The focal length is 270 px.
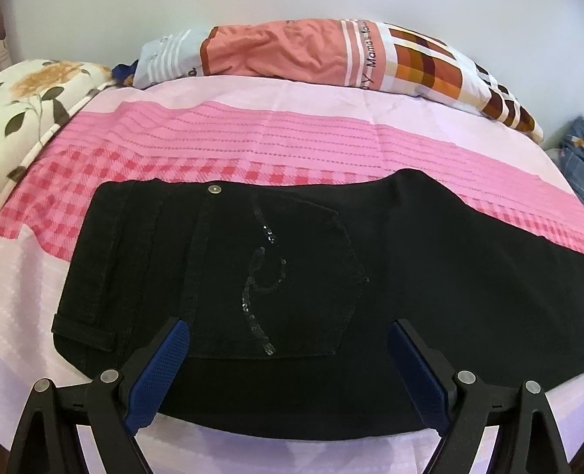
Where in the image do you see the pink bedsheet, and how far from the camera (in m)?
(286, 142), 0.312 m

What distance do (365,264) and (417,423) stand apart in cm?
12.3

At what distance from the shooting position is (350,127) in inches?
13.69

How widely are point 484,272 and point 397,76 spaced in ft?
1.338

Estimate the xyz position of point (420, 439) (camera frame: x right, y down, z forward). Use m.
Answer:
(0.087, 0.134, 0.125)

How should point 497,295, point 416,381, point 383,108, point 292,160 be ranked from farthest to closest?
1. point 383,108
2. point 292,160
3. point 497,295
4. point 416,381

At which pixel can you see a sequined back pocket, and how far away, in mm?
(286,282), 175 mm

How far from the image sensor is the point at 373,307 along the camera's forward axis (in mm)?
176

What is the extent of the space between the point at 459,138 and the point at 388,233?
325mm

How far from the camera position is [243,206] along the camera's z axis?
7.48 inches

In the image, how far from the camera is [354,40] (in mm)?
403

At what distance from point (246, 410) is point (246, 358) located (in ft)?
0.105

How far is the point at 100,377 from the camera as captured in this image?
59 mm

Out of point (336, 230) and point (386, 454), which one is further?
point (336, 230)

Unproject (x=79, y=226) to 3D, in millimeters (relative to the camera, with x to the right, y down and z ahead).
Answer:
(-222, -13, 216)

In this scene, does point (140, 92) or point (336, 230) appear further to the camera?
point (140, 92)

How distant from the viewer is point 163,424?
12.2cm

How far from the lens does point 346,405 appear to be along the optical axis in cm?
13.8

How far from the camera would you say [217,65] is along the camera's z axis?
431 millimetres

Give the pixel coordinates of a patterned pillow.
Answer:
(329,55)
